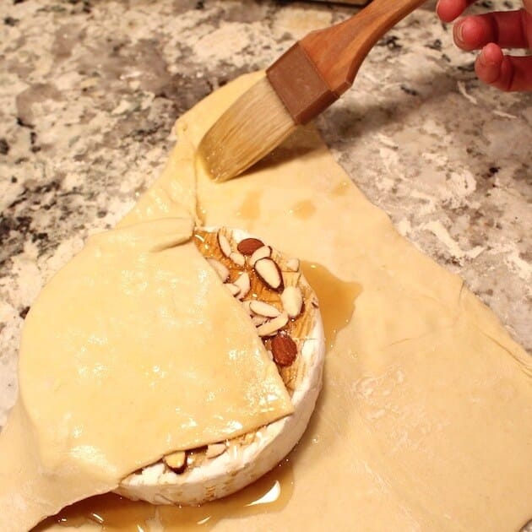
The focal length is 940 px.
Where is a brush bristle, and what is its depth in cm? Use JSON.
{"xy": [246, 133], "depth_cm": 48.0}
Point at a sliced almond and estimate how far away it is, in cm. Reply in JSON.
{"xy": [269, 274], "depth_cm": 41.3}
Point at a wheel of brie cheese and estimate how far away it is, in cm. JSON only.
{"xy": [286, 350], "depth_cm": 39.2}
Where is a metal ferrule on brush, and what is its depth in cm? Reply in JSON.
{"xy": [300, 84], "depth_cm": 47.1}
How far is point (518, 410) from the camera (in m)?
0.416
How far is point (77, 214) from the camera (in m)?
0.497
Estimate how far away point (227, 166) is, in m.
0.487
